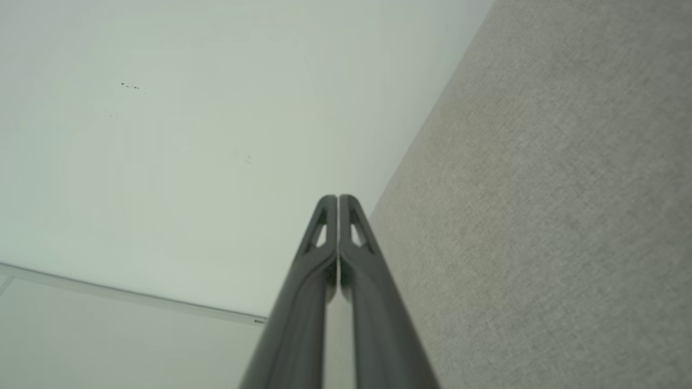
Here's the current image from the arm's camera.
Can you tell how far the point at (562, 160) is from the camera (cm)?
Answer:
~20.1 cm
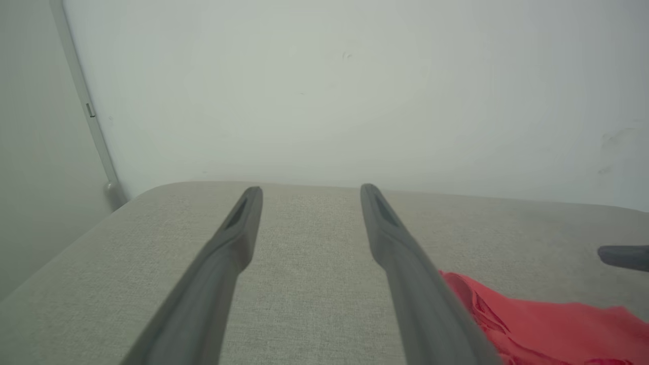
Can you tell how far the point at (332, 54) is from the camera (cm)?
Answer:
~59.4 cm
